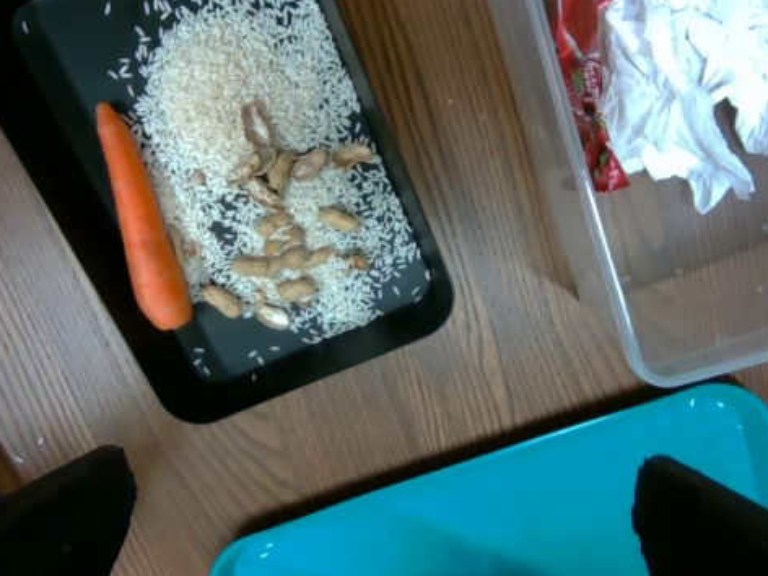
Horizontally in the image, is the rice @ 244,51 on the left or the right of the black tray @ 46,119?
right
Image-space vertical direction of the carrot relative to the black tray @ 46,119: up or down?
down
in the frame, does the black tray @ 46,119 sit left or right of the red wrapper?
left
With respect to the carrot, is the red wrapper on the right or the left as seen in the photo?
right
